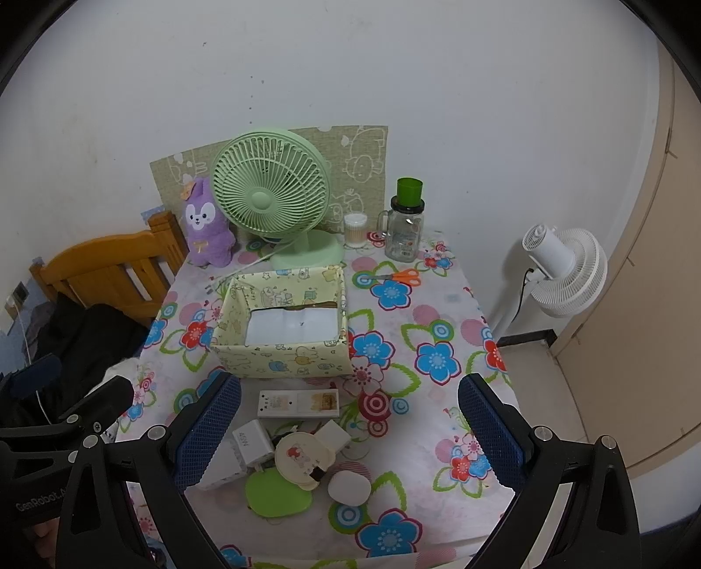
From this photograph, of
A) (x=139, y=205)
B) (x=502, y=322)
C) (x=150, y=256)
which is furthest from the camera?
(x=502, y=322)

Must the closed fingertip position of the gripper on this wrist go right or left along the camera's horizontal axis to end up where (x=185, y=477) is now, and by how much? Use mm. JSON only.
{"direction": "left", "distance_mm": 51}

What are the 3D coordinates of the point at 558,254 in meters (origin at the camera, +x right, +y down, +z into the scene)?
(0.571, -0.123, 0.563)

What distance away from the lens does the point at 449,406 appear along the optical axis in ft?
1.222

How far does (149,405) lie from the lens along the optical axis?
0.364 m

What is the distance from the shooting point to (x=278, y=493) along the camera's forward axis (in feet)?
0.932

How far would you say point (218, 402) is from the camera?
0.088 metres

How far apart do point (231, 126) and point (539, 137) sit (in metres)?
0.786

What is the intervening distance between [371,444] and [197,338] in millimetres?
379

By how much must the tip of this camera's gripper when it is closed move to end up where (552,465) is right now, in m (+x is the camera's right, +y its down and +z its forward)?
(0.055, 0.010, -0.081)

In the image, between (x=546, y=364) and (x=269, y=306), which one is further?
(x=546, y=364)

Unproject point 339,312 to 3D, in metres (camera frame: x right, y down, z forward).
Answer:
(-0.014, 0.020, 0.409)

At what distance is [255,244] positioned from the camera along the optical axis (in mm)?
681

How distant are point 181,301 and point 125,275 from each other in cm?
43.0

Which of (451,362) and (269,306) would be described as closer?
(451,362)

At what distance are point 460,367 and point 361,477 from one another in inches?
9.52

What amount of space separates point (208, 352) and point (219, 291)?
16.4cm

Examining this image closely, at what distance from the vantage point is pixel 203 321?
50.3cm

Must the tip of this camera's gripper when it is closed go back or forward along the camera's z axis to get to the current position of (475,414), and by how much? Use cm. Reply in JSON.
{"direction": "back", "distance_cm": 3.8}

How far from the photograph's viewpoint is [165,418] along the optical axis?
35.3 cm

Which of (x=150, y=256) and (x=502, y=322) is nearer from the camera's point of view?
(x=150, y=256)

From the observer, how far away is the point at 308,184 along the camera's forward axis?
0.389 meters

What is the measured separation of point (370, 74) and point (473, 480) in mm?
752

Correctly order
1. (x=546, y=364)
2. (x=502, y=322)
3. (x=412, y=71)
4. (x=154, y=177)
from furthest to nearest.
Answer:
(x=546, y=364) > (x=502, y=322) > (x=154, y=177) > (x=412, y=71)

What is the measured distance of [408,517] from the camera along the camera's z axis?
0.863 feet

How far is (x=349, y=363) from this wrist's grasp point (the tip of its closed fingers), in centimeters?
25.8

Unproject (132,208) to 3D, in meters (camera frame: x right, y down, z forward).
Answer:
(-0.626, -0.264, 0.565)
